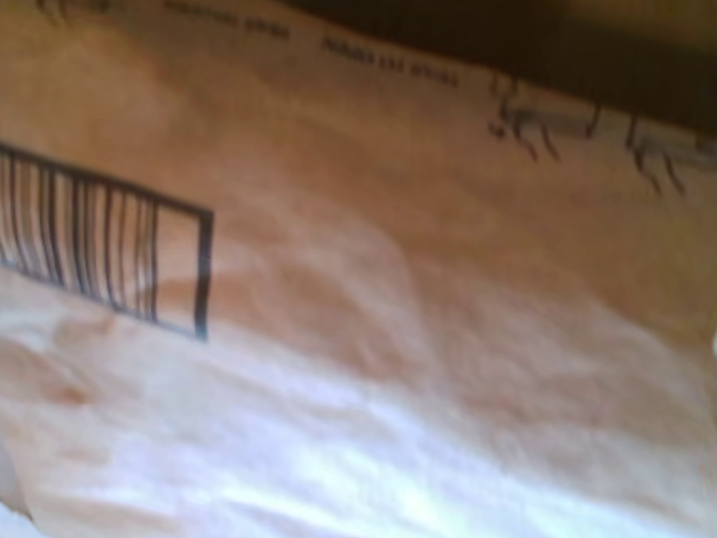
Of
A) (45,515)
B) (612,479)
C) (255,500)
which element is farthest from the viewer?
(45,515)

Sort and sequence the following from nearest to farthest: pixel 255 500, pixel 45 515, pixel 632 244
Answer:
pixel 632 244 → pixel 255 500 → pixel 45 515

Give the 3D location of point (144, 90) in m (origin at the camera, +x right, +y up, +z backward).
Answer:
(-0.043, 0.036, -0.186)

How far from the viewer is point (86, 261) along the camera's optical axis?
0.21m

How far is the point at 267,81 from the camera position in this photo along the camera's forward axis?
7.08 inches

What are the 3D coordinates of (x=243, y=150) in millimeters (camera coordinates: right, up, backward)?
(-23, 23, -182)

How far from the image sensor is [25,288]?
0.753 feet

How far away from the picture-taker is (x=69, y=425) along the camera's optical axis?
286mm

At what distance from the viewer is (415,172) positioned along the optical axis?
0.570 ft

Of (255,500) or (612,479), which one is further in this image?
(255,500)

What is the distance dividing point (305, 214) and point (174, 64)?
1.56 inches

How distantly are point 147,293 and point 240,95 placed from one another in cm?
5.5

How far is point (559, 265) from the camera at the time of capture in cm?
17.2

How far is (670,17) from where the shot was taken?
230 millimetres

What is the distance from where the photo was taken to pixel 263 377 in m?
0.22

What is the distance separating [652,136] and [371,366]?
7.3 cm

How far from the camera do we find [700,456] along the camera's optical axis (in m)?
0.18

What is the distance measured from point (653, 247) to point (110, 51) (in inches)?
4.37

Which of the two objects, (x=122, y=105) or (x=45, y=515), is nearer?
(x=122, y=105)

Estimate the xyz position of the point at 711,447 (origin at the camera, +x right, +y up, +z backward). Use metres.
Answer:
(0.066, -0.034, -0.180)

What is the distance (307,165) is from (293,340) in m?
0.04

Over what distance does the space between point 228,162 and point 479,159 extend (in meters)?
0.05
